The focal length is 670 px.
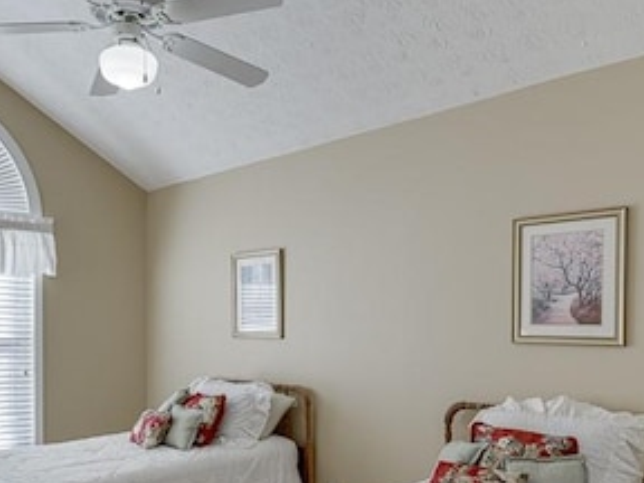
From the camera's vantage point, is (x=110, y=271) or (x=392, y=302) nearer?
(x=392, y=302)

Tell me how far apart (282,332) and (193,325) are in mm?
990

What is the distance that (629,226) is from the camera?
321cm

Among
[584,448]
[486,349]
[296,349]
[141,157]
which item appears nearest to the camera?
[584,448]

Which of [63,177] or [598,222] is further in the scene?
[63,177]

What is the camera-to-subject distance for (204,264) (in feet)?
16.9

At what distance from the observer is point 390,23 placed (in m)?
3.43

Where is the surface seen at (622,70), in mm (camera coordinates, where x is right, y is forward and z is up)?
(1316, 3300, 736)

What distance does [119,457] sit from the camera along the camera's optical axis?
3630mm

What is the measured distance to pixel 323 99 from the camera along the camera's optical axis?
4.06 m

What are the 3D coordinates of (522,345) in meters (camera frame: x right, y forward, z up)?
(0.99, 3.46, -0.54)

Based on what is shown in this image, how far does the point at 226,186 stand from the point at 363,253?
55.0 inches

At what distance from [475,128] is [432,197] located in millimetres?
416

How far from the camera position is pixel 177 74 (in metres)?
4.22

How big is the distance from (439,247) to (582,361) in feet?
3.13

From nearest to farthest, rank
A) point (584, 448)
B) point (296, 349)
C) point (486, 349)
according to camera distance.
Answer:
point (584, 448) < point (486, 349) < point (296, 349)

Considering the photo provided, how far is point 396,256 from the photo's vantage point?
398cm

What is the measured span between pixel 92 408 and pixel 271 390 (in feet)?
5.78

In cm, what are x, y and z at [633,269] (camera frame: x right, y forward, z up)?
(137, 318, -15)

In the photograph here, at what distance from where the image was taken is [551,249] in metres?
3.41

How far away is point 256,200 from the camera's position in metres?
4.82

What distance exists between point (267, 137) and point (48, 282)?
6.76ft

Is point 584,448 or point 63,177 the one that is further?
point 63,177
